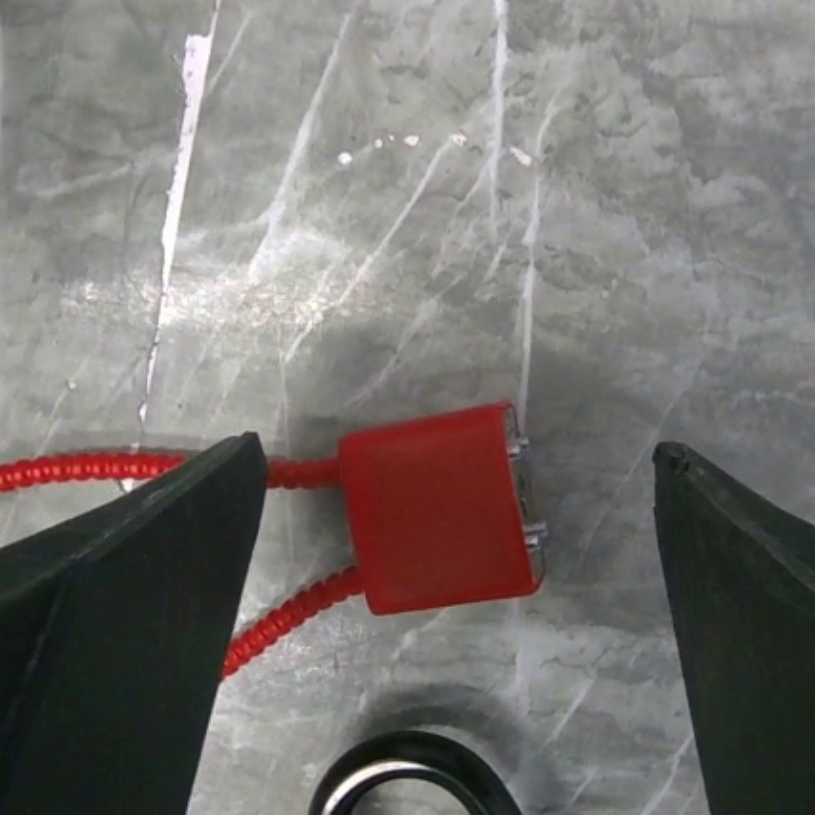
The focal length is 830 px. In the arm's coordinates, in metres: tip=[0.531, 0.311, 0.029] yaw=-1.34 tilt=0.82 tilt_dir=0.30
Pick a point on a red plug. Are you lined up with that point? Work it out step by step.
Red plug: pixel (448, 536)
Spot straight below the gripper: (451, 456)
Gap right in the picture: about 0.000 m
Gap up in the picture: about -0.013 m
Picture right, in the arm's axes = (cos(yaw), sin(yaw)) = (cos(-1.34), sin(-1.34)) = (0.229, -0.973)
Picture up, in the arm's axes = (-sin(yaw), cos(yaw)) = (0.973, 0.229)
Move = gap right * picture right + gap up * picture up = 0.000 * (0.229, -0.973) + (-0.013) * (0.973, 0.229) = (-0.013, -0.003) m
New position = tip + move = (0.531, 0.311) + (-0.013, -0.003) = (0.518, 0.308) m
Distance to move = sqrt((-0.013)^2 + (-0.003)^2) = 0.013 m
Lined up (within 0.02 m)? 0.013 < 0.02, so yes
